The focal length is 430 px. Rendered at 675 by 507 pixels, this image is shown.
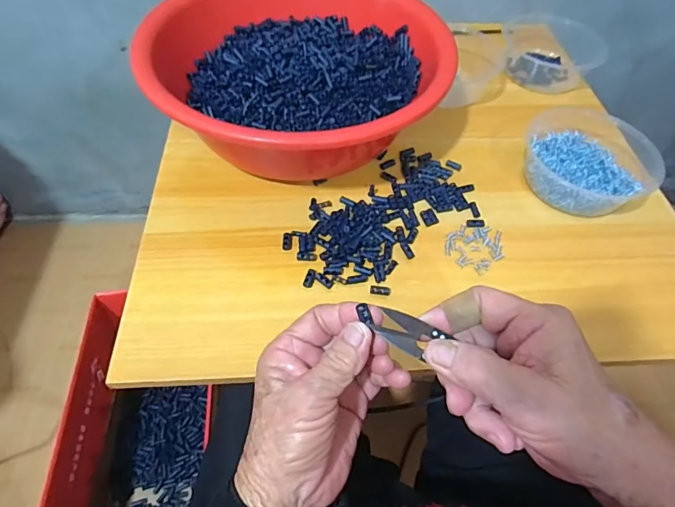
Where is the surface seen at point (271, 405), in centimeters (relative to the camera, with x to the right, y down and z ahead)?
(-3.9, 8.9, 26.0)

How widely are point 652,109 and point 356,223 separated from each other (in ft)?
2.711

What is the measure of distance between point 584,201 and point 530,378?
1.031ft

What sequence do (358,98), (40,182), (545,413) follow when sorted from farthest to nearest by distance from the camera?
(40,182) → (358,98) → (545,413)

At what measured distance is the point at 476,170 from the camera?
0.526 meters

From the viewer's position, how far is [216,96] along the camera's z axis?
0.512m

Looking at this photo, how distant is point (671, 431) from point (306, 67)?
98.8 cm

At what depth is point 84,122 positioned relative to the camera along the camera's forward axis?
848mm

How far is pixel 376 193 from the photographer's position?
1.622ft

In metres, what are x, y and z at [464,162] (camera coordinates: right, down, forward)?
(0.157, -0.113, 0.533)

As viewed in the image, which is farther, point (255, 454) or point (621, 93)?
point (621, 93)

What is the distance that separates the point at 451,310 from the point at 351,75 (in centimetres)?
39.1

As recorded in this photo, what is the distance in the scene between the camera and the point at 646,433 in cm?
22.3

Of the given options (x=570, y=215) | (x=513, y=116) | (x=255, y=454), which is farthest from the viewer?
(x=513, y=116)

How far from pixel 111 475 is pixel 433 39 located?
0.844m

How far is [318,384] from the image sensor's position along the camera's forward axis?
25.7cm

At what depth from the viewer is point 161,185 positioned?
0.496 m

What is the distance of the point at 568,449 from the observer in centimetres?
22.3

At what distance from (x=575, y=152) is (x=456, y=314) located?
38.0cm

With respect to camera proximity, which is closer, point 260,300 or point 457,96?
point 260,300

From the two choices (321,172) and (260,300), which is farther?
(321,172)

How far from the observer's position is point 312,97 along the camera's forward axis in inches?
21.29

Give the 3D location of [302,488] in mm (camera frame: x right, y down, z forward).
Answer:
(-20, 133, 253)
